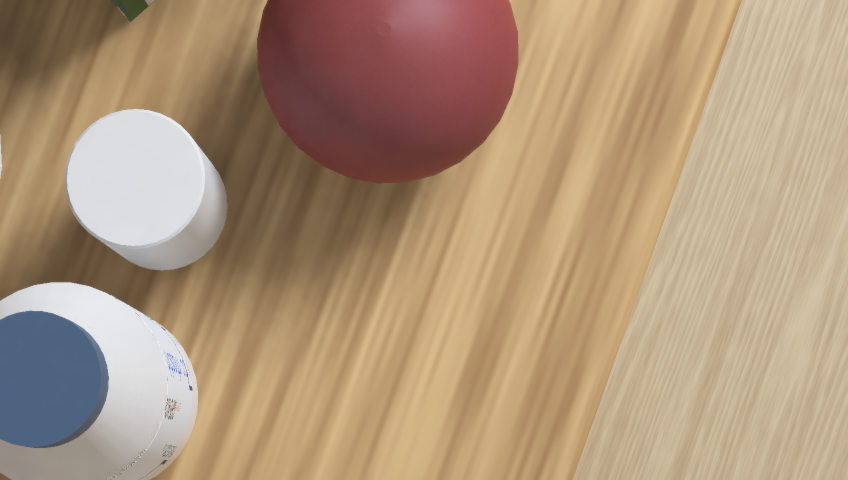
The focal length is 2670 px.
(1) Along the viewing direction, how far away is the spot at pixel column 287, row 314?
A: 27.9 inches B: 42.5 inches
Solution: A: 27.9 inches
(2) Tell me how far into the scene the ball seen at column 388, row 80 sits, measured from the camera.
A: 9.7 inches B: 41.4 inches C: 25.5 inches D: 15.7 inches
Solution: C: 25.5 inches
(3) Camera distance of the bottle seen at column 89, row 387?
A: 23.1 inches B: 46.6 inches C: 16.3 inches D: 32.8 inches
Solution: A: 23.1 inches
(4) How far back from the spot at pixel column 10, row 412 is the spot at pixel column 707, row 184 along the optical axis?
A: 37.1 inches B: 16.9 inches C: 81.4 inches D: 178.5 inches
Solution: A: 37.1 inches
(5) In this picture, how far from the camera is the cylinder seen at column 146, row 189?
A: 15.2 inches B: 25.6 inches
Solution: B: 25.6 inches
(6) If you stretched a string from the bottle seen at column 89, row 387 straight to the spot at pixel column 10, row 412, how long would it be?
Solution: 0.7 inches.
(7) Give me the depth of the spot at pixel column 321, row 107.
A: 11.8 inches B: 25.8 inches C: 5.4 inches D: 2.5 inches
Solution: B: 25.8 inches
